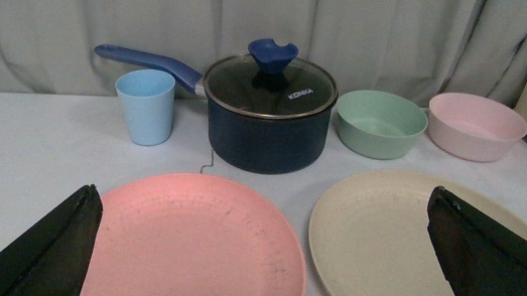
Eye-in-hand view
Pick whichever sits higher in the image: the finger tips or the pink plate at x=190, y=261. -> The finger tips.
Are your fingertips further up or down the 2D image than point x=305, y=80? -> Down.
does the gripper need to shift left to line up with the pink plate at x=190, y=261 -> Yes.
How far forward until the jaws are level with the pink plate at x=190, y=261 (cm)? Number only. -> 18.6
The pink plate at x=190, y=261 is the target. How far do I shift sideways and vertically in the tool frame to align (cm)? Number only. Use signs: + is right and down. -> [-3.6, 26.0]
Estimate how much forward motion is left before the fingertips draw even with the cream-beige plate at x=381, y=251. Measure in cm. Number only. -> 19.2
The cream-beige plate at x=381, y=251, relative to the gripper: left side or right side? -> right
